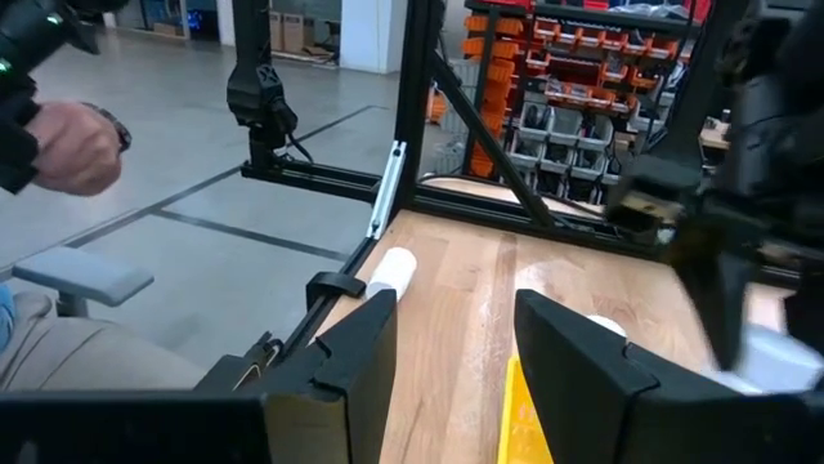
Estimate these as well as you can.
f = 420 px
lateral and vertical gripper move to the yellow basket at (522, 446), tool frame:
7.1 centimetres to the right; 20.3 centimetres down.
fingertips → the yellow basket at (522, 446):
25.7 centimetres.
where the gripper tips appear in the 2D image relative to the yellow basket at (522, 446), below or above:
Above.
